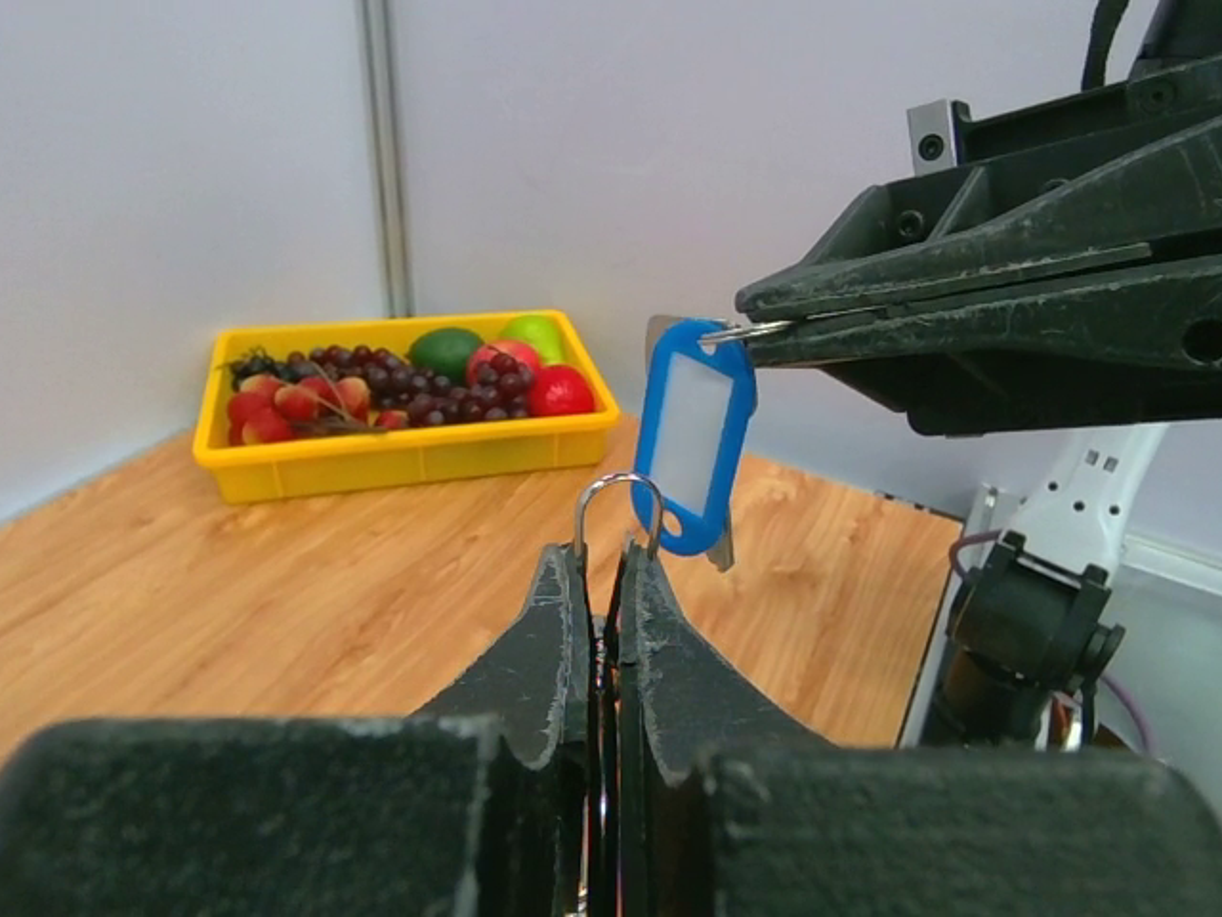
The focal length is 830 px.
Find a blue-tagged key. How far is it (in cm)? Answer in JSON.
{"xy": [703, 377], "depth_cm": 14.3}
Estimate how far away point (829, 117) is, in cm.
73.1
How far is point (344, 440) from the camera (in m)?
0.703
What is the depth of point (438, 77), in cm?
89.7
